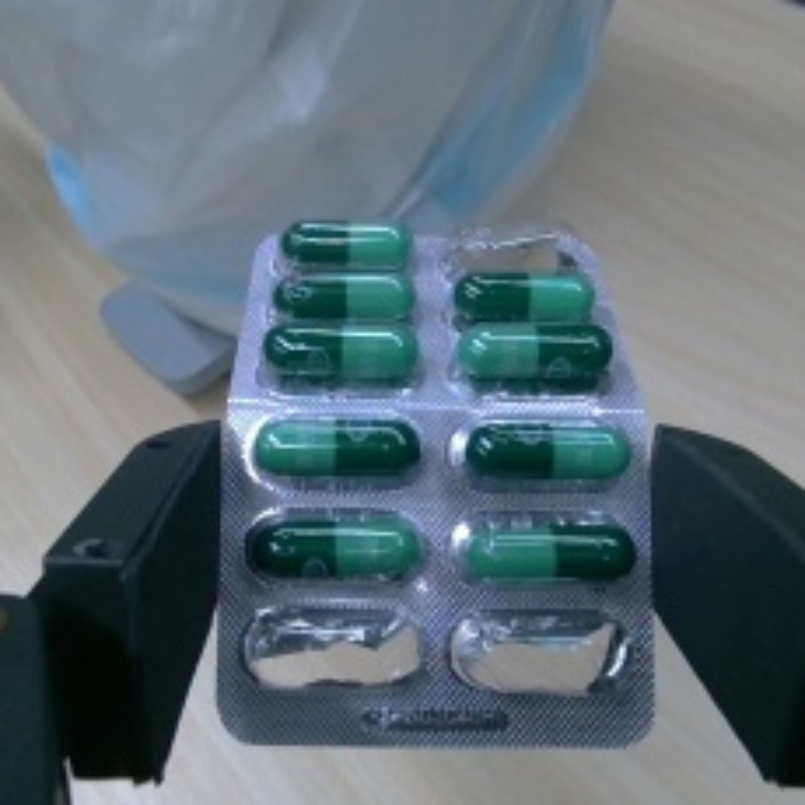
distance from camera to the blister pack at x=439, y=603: 8 cm
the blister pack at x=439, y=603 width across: 5 cm
